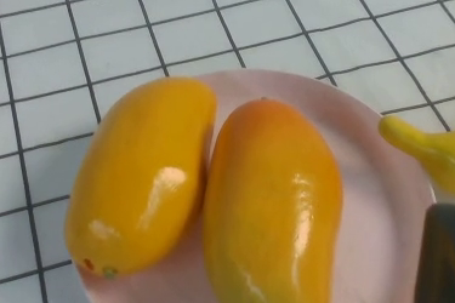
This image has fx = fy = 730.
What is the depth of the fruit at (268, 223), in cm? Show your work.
Actual span: about 6.0 cm
Endpoints: (203, 216), (336, 231)
Span in pixels = sqrt((336 - 203)^2 + (231 - 216)^2) = 134 px
Distance = focal length * actual span / span in pixels = 730 * 6.0 / 134 = 32.7 cm
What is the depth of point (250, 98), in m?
0.429
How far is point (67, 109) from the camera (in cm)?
44.5
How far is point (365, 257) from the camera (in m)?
0.369
